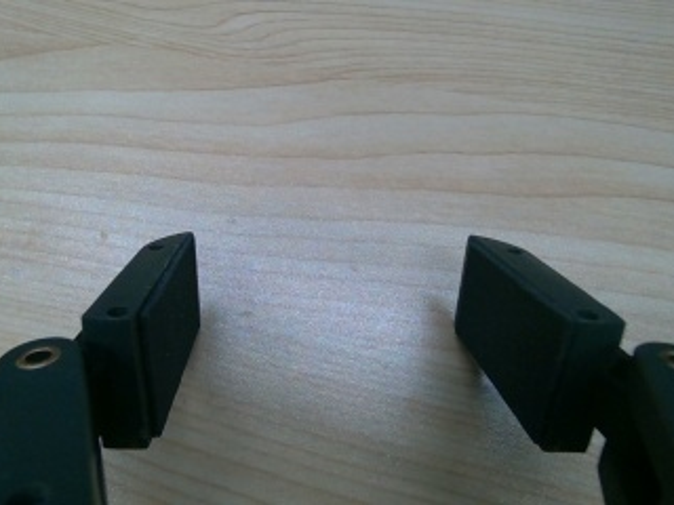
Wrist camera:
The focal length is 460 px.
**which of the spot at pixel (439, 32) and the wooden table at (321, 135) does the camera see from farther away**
That's the spot at pixel (439, 32).

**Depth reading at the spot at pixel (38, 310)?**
It's roughly 10.2 centimeters from the lens.

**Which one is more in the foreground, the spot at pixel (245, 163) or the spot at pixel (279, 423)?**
The spot at pixel (279, 423), I think.

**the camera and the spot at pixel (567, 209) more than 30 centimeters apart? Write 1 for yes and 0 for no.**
0

